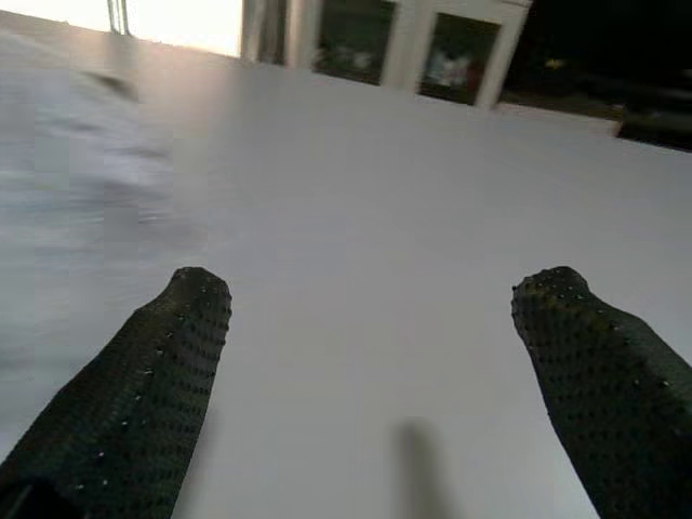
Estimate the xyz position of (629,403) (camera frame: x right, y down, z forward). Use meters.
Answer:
(0.043, 0.022, 0.066)

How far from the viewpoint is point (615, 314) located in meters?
0.073

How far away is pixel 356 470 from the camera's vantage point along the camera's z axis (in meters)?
0.130

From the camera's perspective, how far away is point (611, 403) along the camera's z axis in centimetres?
7.0

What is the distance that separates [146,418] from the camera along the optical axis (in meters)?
0.063

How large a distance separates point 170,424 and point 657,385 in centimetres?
7.3

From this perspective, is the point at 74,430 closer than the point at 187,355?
Yes

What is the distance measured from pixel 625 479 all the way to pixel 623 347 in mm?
20

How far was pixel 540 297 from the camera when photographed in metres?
0.091

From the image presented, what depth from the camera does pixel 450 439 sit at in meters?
0.143

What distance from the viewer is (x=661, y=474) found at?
6.1 cm

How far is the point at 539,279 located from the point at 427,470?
75 mm

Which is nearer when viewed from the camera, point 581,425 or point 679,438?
point 679,438

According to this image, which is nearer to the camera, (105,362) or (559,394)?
(105,362)

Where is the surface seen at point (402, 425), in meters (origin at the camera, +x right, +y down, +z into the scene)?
(0.019, 0.057, 0.146)

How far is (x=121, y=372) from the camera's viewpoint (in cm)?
6.2

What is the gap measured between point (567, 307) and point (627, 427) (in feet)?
0.075

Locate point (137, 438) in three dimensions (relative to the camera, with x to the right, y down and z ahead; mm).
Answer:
(-29, 26, 61)

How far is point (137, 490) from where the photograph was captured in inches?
2.41
